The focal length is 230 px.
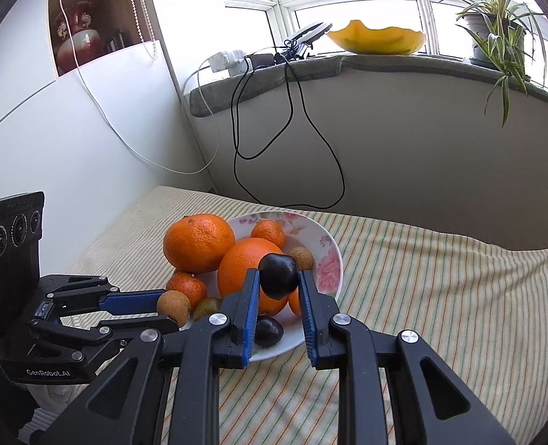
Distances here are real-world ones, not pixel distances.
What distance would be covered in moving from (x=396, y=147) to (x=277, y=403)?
0.411 meters

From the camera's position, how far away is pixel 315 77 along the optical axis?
33.7 centimetres

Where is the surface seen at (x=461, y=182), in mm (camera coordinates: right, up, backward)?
(348, 72, -306)

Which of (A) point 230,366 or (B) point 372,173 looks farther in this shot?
(B) point 372,173

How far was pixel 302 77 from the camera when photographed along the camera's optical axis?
0.348 metres

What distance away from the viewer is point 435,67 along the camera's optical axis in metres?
0.216

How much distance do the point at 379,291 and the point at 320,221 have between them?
12.3 cm

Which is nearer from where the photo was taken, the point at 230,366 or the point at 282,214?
the point at 230,366

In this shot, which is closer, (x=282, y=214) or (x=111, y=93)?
(x=282, y=214)

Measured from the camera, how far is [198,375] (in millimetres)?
52

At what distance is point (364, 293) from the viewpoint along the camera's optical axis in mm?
194

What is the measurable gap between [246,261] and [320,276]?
2.80 inches

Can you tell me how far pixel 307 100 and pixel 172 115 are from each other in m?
0.390

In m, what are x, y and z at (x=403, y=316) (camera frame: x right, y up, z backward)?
(0.114, -0.084, -0.163)

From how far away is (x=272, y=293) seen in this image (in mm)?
120

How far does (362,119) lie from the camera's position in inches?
13.74

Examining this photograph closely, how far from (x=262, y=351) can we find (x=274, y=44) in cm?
124.9

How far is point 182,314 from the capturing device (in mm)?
132

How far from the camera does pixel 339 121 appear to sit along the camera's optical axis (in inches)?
14.78

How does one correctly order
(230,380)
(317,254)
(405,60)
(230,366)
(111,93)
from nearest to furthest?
1. (230,366)
2. (230,380)
3. (317,254)
4. (405,60)
5. (111,93)

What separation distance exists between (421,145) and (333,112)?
17.3 cm

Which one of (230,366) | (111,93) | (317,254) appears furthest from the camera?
(111,93)

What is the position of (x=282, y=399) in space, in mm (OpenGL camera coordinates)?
(6, -139, -137)
